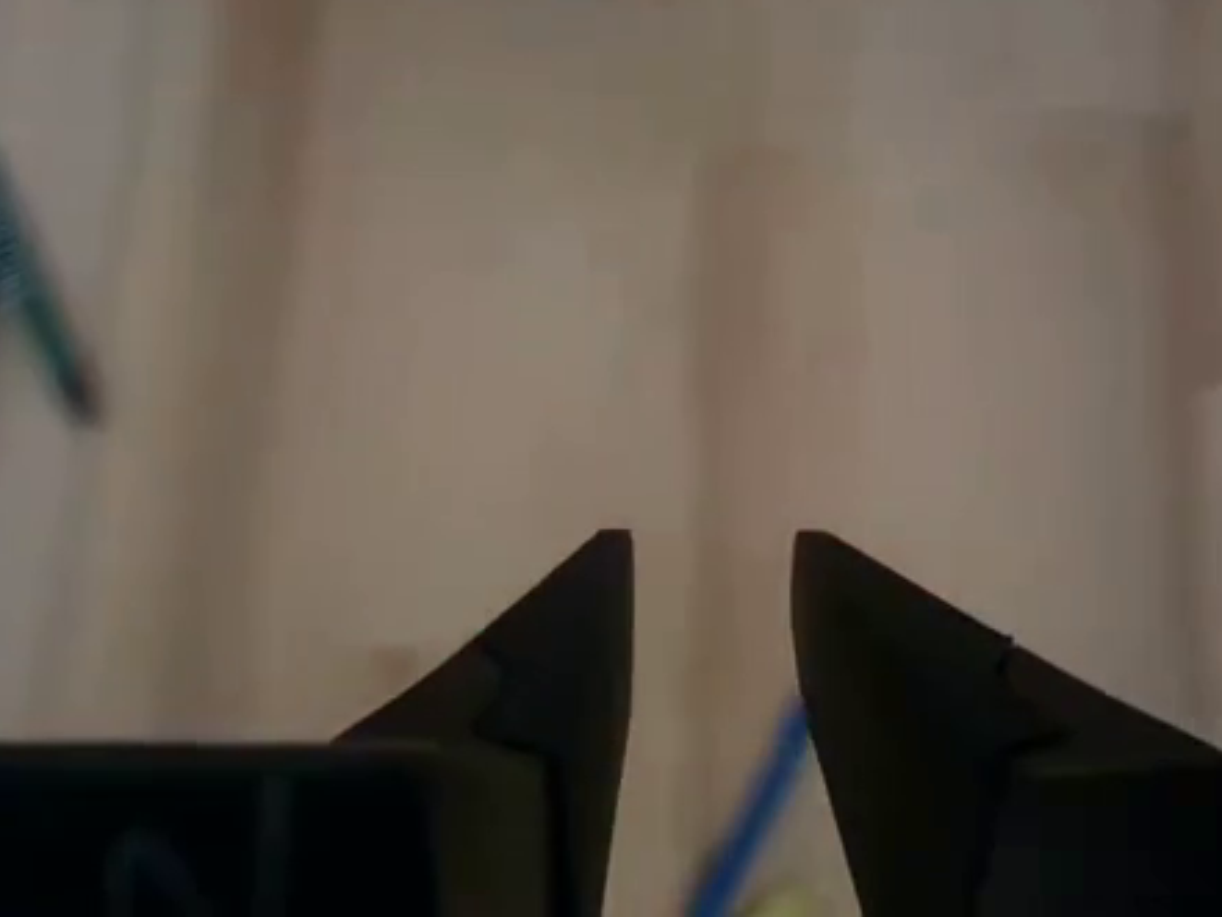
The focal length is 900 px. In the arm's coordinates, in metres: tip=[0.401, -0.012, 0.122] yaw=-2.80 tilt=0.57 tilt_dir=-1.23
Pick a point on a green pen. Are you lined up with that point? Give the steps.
Green pen: pixel (20, 283)
Spot straight below the gripper: (685, 607)
Gap right in the image ~ -0.177 m
Gap up in the image ~ 0.083 m
Image right, in the arm's axes = (cos(yaw), sin(yaw)) = (cos(-2.80), sin(-2.80)) = (-0.942, -0.335)
Image up, in the arm's axes = (-sin(yaw), cos(yaw)) = (0.335, -0.942)
Move = gap right * image right + gap up * image up = -0.177 * (-0.942, -0.335) + 0.083 * (0.335, -0.942) = (0.195, -0.019) m
New position = tip + move = (0.401, -0.012) + (0.195, -0.019) = (0.596, -0.031) m
Distance to move = sqrt(0.195**2 + (-0.019)**2) = 0.196 m
Lined up (within 0.02 m)? 0.196 >= 0.02, so no
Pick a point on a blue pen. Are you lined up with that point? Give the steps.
Blue pen: pixel (752, 804)
Spot straight below the gripper: (685, 607)
Gap right in the image ~ 0.016 m
Gap up in the image ~ -0.049 m
Image right, in the arm's axes = (cos(yaw), sin(yaw)) = (cos(-2.80), sin(-2.80)) = (-0.942, -0.335)
Image up, in the arm's axes = (-sin(yaw), cos(yaw)) = (0.335, -0.942)
Move = gap right * image right + gap up * image up = 0.016 * (-0.942, -0.335) + (-0.049) * (0.335, -0.942) = (-0.031, 0.041) m
New position = tip + move = (0.401, -0.012) + (-0.031, 0.041) = (0.370, 0.029) m
Distance to move = sqrt((-0.031)**2 + 0.041**2) = 0.051 m
Lined up (within 0.02 m)? 0.051 >= 0.02, so no
